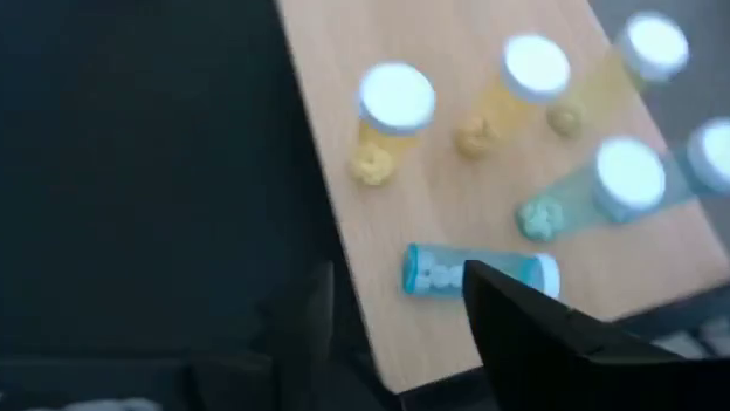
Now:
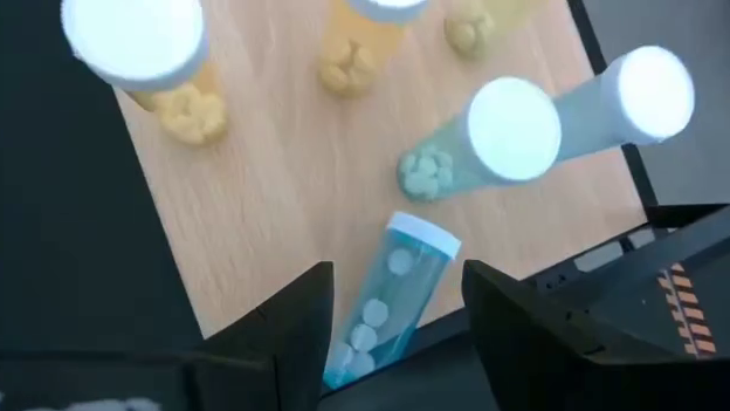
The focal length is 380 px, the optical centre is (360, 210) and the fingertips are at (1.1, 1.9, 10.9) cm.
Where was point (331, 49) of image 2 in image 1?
[471, 124]
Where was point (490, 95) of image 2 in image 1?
[614, 149]
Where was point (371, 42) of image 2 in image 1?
[511, 117]
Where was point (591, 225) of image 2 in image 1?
[683, 272]
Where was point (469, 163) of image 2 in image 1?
[597, 195]
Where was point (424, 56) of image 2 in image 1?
[532, 134]
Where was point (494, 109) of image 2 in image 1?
[615, 158]
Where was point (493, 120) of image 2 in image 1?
[615, 165]
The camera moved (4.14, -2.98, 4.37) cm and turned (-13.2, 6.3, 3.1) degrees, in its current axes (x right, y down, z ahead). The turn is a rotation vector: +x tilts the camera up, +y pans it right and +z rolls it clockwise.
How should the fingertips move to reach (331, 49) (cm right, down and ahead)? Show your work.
Same point in image 1: (471, 124)
Lens distortion: small
With the camera's turn undone = (471, 124) rotated by (13.2, -6.3, -3.1) degrees = (427, 23)
Disparity in x = 427 − 331 = 96 px
Pixels from centre = 427 − 360 = 67 px
Depth = (focal length × move right − pixels from centre × move ahead) ÷ disparity = (380 × 4.14 − 67 × 4.37) ÷ 96 = (1573.2 − 292.79) ÷ 96 = 1280.41 ÷ 96 = 13.3 cm
Right of the camera = (x − centre x) × depth ÷ focal length = (331 − 360) × 13.3 ÷ 380 = -1.0 cm
Down from the camera = (y − centre y) × depth ÷ focal length = (49 − 210) × 13.3 ÷ 380 = -5.6 cm
Offset = (right, down, depth) − fingertips = (-1.0, -5.6, 13.3) − (1.1, 1.9, 10.9) = (-2.1, -7.5, 2.4) cm
Would closing now pinch that exact spot? no
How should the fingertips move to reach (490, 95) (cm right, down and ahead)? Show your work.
Same point in image 1: (614, 149)
Lens distortion: small
With the camera's turn undone = (614, 149) rotated by (13.2, -6.3, -3.1) degrees = (566, 48)
Disparity in x = 566 − 490 = 76 px
Pixels from centre = 566 − 360 = 206 px
Depth = (focal length × move right − pixels from centre × move ahead) ÷ disparity = (380 × 4.14 − 206 × 4.37) ÷ 76 = (1573.2 − 900.22) ÷ 76 = 672.98 ÷ 76 = 8.9 cm
Right of the camera = (x − centre x) × depth ÷ focal length = (490 − 360) × 8.9 ÷ 380 = 3.0 cm
Down from the camera = (y − centre y) × depth ÷ focal length = (95 − 210) × 8.9 ÷ 380 = -2.7 cm
Offset = (right, down, depth) − fingertips = (3.0, -2.7, 8.9) − (1.1, 1.9, 10.9) = (1.9, -4.6, -2.0) cm
Would closing now pinch that exact spot? no
